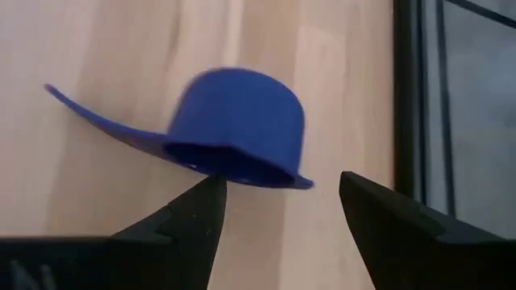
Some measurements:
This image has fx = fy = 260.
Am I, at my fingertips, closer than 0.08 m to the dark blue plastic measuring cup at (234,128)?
yes
